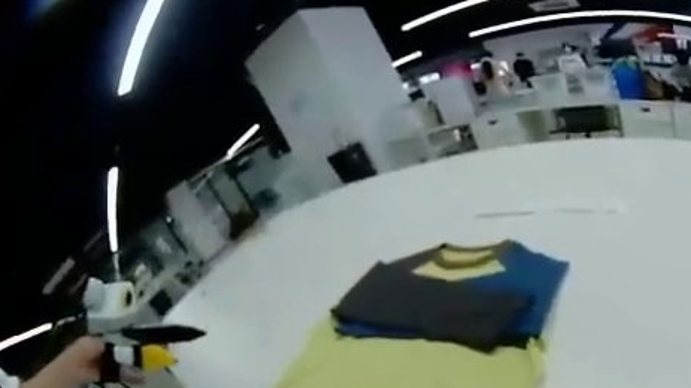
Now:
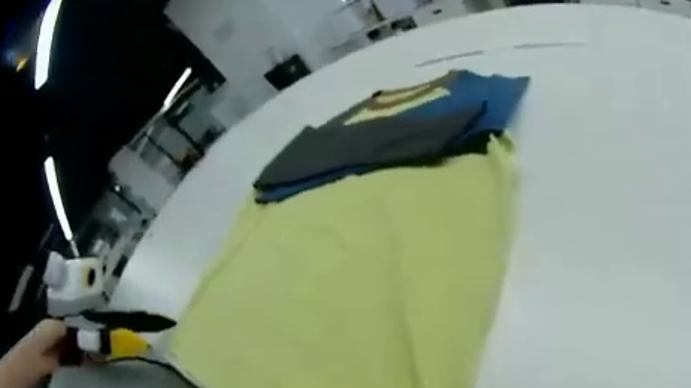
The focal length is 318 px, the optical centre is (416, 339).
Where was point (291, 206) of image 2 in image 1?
[367, 348]
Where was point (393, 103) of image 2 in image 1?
[456, 265]
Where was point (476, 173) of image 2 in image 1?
[516, 369]
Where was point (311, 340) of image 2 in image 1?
out of view
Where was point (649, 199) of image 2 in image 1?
out of view
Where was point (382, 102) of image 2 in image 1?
[447, 259]
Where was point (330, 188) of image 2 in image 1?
[402, 344]
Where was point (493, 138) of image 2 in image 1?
[532, 339]
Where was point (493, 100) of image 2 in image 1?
[537, 290]
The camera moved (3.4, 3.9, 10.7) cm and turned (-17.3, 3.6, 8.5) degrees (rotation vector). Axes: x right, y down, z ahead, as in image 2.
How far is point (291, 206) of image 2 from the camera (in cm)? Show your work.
Match in image 1: (367, 348)
Lens distortion: too large to triangulate
Depth: about 29.5 cm
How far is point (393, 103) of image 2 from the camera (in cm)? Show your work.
Match in image 1: (456, 265)
Lens distortion: too large to triangulate
Depth: about 32.2 cm
